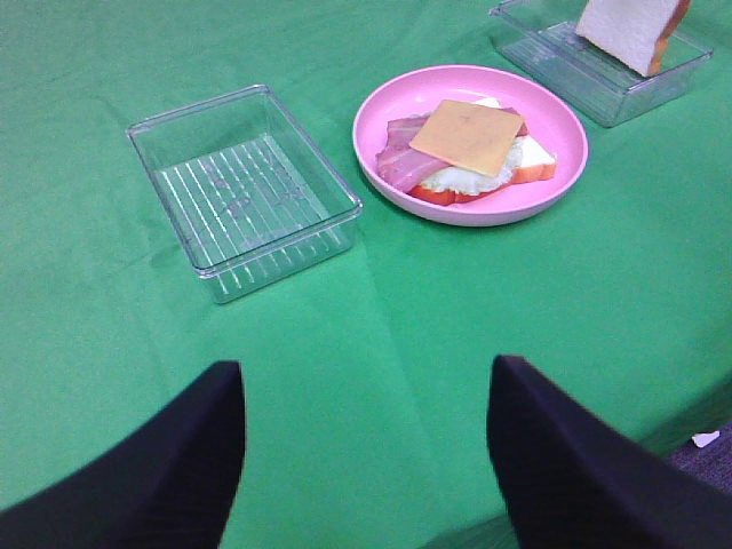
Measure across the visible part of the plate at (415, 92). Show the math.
Real span ≈ 20.7 cm
Edge pixels: (353, 145), (587, 145)
Span in the image = 587 - 353 = 234 px
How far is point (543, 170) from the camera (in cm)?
50.1
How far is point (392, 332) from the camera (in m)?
0.414
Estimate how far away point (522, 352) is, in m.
0.403
